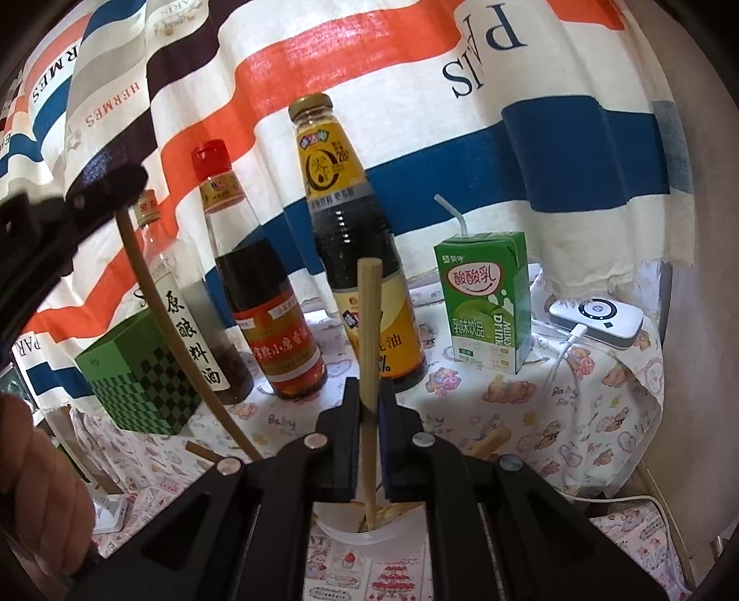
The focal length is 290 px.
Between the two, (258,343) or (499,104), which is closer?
(499,104)

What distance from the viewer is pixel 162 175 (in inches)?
10.30

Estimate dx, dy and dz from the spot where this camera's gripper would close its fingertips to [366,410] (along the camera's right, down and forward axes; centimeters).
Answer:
(-0.2, 0.1, -2.6)

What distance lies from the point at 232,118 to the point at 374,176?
0.164 meters

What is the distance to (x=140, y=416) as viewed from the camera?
0.249 metres

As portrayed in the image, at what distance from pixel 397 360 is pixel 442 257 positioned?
0.286ft

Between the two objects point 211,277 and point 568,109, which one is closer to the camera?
point 568,109

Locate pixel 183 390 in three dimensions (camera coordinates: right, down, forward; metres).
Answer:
(-0.221, 0.094, 0.277)

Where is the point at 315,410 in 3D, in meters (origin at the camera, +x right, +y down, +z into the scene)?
(-0.047, 0.089, 0.243)

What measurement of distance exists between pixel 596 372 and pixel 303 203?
284 mm

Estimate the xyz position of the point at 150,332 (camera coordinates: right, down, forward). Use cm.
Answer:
(-24.4, 2.2, 24.9)

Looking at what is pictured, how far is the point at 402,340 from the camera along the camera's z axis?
21.5 cm

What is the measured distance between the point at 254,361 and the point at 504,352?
0.873 ft

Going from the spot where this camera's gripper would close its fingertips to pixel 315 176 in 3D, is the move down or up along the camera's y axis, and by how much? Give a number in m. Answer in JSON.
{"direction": "up", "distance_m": 0.128}

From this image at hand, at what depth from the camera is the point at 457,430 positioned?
218mm

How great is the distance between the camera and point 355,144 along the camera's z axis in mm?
195

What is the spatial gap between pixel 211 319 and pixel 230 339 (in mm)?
34

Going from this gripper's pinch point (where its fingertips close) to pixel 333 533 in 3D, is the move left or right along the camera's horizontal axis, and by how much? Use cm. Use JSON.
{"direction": "left", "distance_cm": 2.7}

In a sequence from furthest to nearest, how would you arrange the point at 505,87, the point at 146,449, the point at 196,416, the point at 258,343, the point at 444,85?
the point at 146,449
the point at 196,416
the point at 258,343
the point at 444,85
the point at 505,87

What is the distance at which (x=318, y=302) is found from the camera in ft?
0.875

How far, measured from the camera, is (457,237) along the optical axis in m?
0.213

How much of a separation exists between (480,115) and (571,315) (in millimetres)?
195

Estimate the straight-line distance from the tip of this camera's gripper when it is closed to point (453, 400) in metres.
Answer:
0.112

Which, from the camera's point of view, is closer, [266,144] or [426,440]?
[426,440]

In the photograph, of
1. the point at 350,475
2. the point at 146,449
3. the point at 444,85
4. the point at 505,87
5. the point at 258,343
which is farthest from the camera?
the point at 146,449

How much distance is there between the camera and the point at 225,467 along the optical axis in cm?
6.3

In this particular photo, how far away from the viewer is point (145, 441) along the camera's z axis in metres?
0.311
